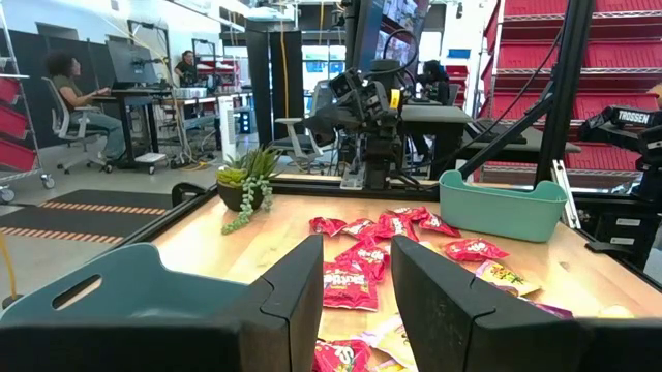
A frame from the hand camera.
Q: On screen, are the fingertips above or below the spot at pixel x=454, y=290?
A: above
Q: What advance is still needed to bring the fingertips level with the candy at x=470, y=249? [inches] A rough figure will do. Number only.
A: 14
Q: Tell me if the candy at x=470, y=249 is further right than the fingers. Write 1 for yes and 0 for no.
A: 1
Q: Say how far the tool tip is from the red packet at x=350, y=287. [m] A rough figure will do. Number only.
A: 0.30
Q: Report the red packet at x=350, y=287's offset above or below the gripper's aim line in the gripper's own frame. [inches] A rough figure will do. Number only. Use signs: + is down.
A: 7
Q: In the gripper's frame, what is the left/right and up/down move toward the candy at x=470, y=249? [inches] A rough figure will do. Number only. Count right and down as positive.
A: (8, 8)
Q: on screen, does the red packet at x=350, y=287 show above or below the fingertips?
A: below
